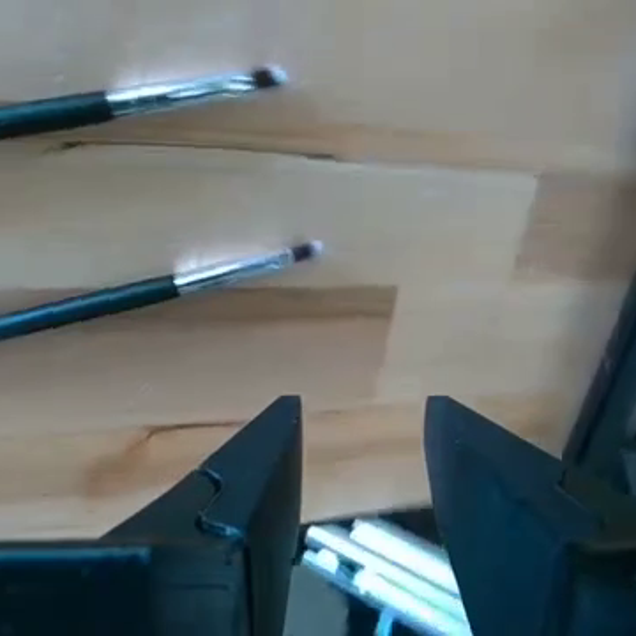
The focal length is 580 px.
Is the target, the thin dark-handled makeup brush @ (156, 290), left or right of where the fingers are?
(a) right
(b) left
(b) left
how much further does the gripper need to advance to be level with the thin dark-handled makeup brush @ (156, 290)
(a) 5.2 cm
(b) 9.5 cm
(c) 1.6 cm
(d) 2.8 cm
(a) 5.2 cm
